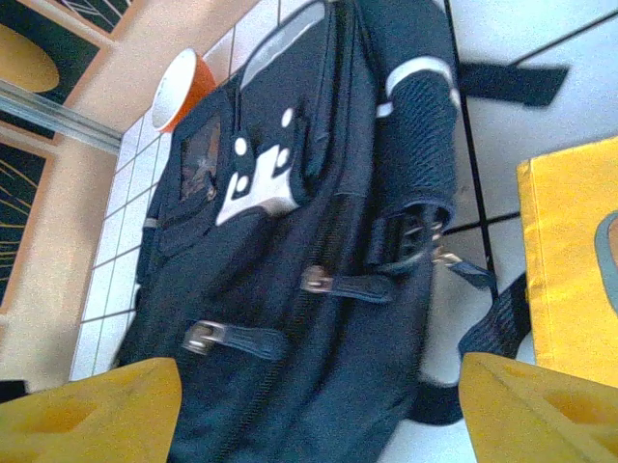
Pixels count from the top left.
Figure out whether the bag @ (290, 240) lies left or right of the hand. Left
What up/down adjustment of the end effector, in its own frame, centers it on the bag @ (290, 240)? 2.5 centimetres down
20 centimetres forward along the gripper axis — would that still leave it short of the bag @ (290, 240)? Nope
